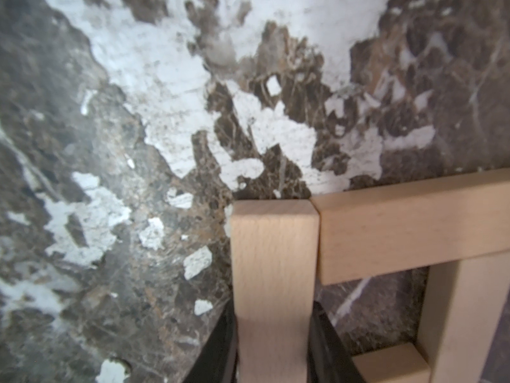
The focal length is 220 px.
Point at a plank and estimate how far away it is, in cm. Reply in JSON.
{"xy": [275, 228], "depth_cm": 6.8}
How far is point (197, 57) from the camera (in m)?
0.065
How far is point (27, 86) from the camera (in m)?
0.061
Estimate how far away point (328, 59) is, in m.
0.070
